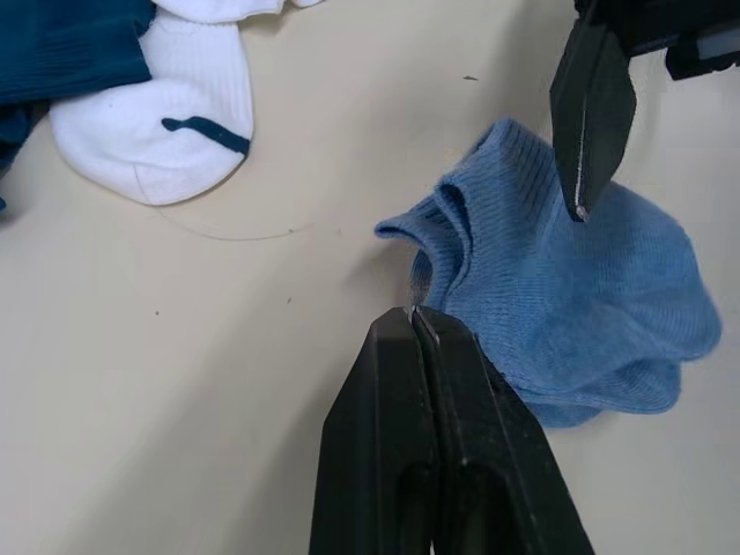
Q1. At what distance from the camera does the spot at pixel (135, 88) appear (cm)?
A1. The camera is separated from the spot at pixel (135, 88) by 19.3cm.

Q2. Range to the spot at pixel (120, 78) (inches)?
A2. The spot at pixel (120, 78) lies at roughly 7.5in from the camera.

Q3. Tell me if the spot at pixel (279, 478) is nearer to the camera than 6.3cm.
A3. no

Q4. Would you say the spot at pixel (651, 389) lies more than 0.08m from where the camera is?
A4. yes

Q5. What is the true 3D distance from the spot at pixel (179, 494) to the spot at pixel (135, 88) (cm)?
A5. Going straight from the spot at pixel (179, 494) to the spot at pixel (135, 88) covers 16.2cm.

